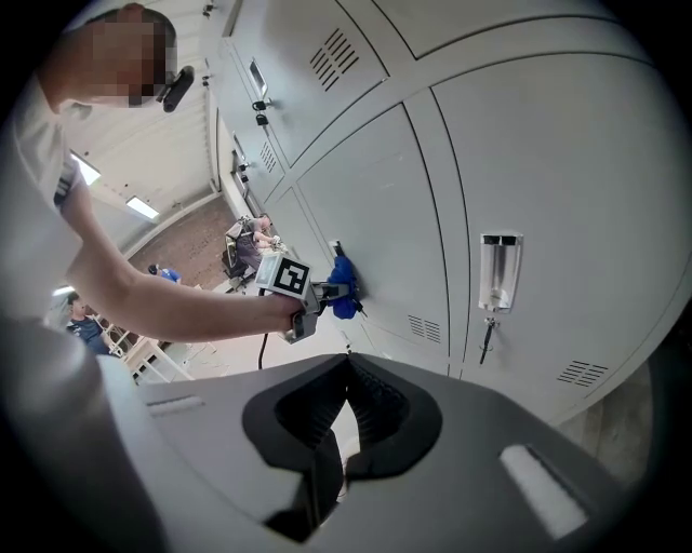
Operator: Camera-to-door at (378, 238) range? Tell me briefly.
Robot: Around 9.9 inches.
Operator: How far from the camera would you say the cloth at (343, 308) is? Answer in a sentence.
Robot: It's 15.1 inches away.
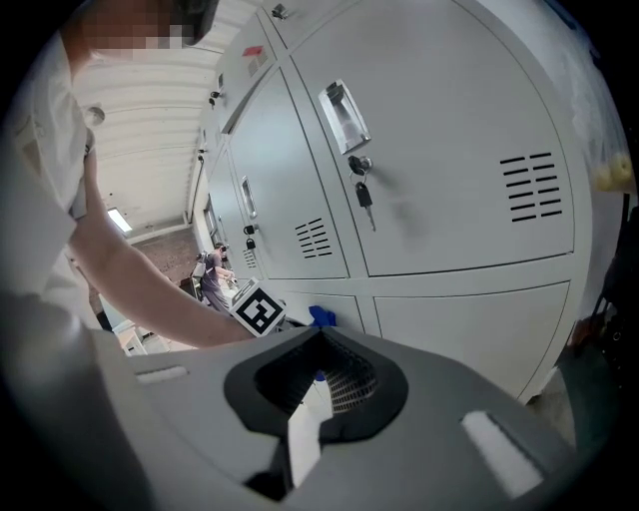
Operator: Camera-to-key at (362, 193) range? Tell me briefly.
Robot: Around 5.6 inches.
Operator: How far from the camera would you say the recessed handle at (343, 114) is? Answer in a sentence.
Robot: It's 5.8 inches away.
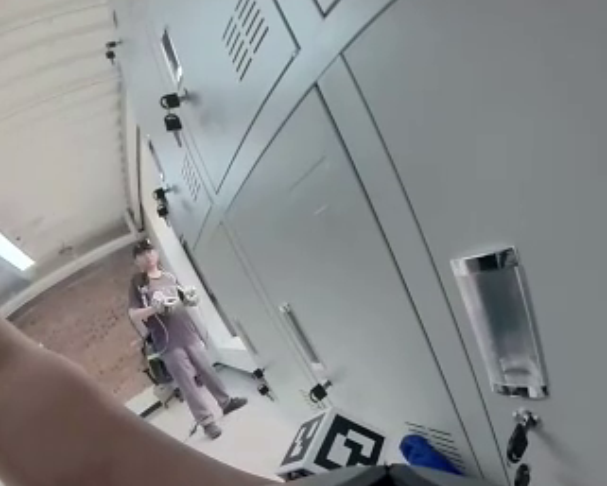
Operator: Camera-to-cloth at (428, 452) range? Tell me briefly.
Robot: Around 9.0 inches.
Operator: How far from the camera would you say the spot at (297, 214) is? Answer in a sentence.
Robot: It's 11.1 inches away.
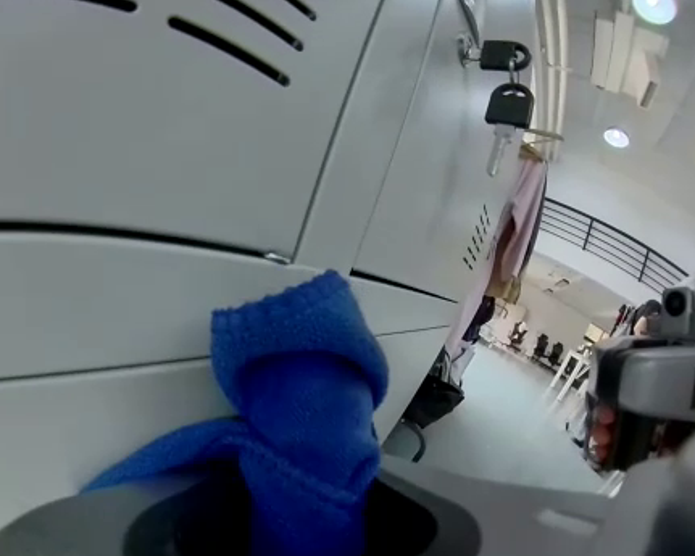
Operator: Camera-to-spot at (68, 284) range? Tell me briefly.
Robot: Around 1.1 inches.
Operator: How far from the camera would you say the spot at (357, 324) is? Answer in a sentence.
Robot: It's 3.2 inches away.
